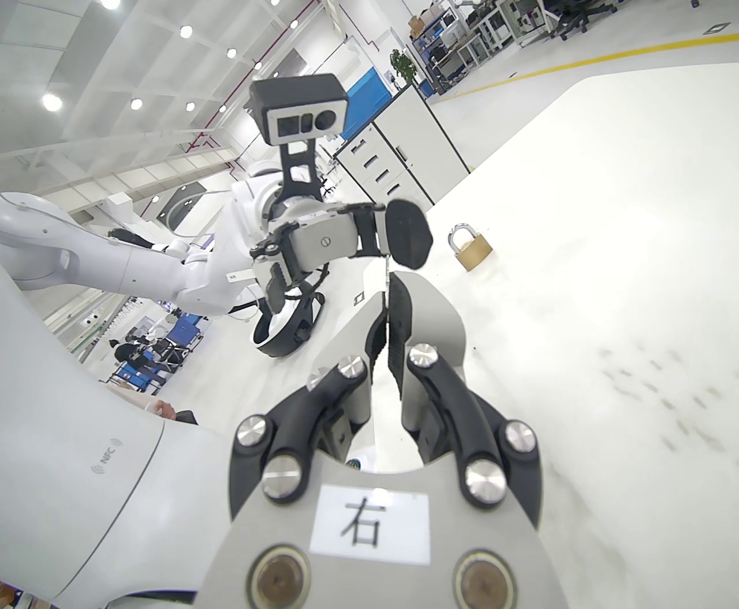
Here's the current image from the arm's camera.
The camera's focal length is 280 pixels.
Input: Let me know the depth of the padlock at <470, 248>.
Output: about 35.7 cm
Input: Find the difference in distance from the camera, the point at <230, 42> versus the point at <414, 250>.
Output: about 391.0 cm
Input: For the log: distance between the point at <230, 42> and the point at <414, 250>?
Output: about 602.6 cm
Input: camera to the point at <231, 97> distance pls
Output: about 503.6 cm
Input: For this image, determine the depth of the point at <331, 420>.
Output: about 7.7 cm
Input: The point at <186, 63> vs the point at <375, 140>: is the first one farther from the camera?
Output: yes
